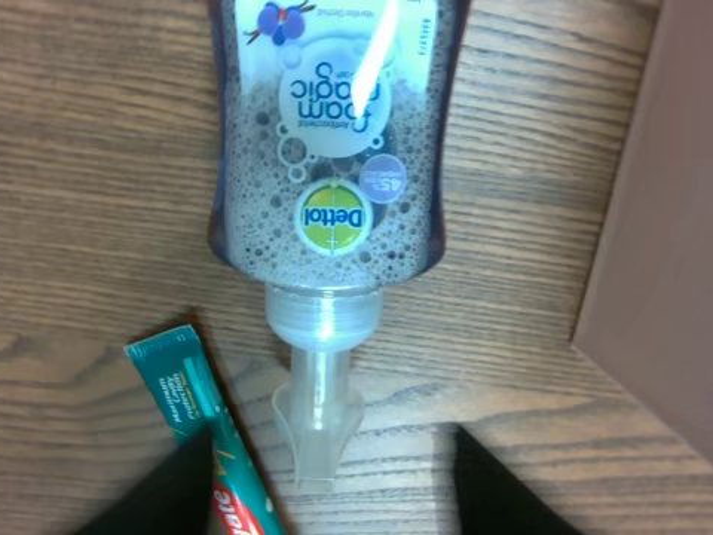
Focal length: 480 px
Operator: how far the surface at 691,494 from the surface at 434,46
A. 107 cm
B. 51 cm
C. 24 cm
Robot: C
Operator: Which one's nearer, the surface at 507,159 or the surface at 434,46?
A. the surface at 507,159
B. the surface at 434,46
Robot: B
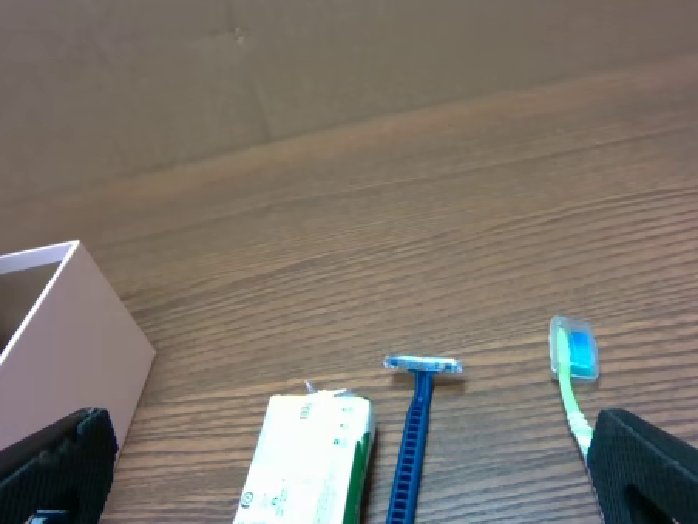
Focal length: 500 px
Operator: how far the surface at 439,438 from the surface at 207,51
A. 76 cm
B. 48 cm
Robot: B
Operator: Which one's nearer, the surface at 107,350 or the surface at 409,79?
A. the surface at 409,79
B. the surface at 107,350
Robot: B
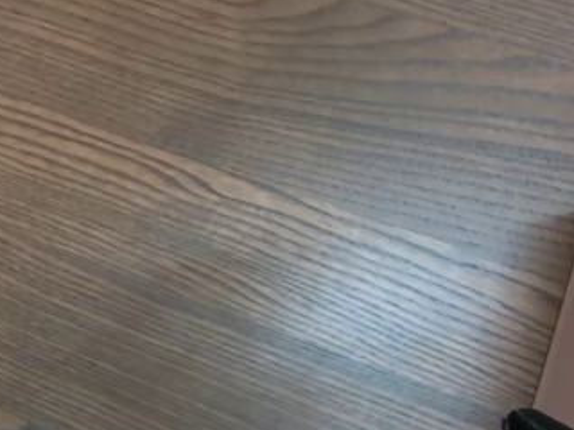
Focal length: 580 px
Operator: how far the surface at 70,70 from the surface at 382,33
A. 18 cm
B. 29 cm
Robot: A
